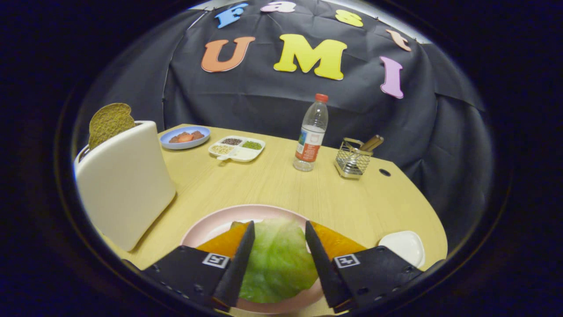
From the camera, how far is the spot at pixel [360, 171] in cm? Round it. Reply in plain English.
38 centimetres from the camera.
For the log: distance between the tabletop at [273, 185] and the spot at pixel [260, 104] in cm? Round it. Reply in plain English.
It comes to 52 centimetres.
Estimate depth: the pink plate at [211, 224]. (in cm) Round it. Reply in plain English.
I'd say 16 centimetres.
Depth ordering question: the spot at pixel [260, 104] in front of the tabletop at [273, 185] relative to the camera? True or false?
false
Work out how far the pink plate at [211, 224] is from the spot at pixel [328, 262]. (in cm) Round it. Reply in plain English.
About 17 centimetres.
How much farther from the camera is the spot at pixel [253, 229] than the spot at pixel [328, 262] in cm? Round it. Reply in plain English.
Looks like 7 centimetres.
